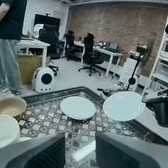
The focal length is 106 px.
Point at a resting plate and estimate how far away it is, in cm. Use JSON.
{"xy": [78, 107], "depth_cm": 48.9}
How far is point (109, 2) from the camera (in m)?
3.335
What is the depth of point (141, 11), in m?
2.615
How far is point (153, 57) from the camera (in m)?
2.617
